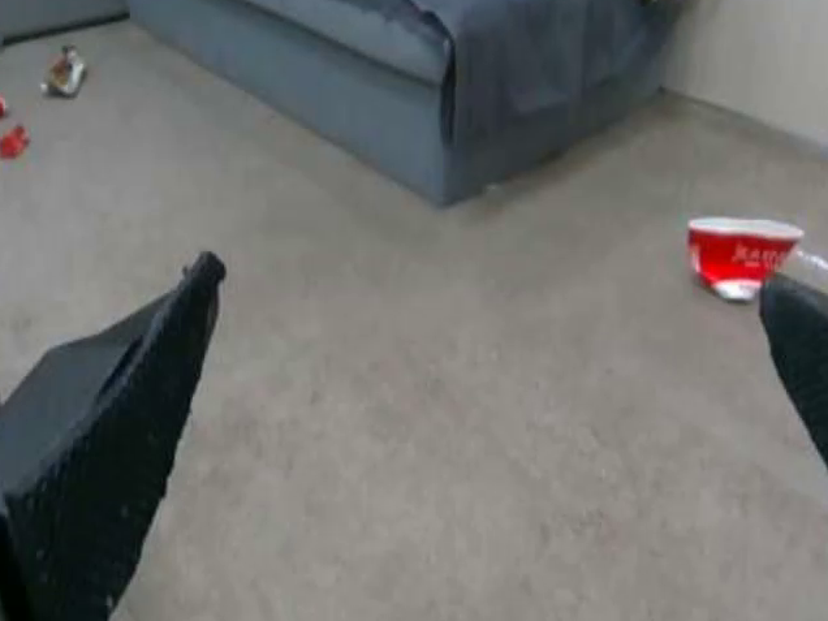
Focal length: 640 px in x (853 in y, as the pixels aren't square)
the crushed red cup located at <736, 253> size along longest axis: 12.6 centimeters
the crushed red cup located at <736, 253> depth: 91.0 centimeters
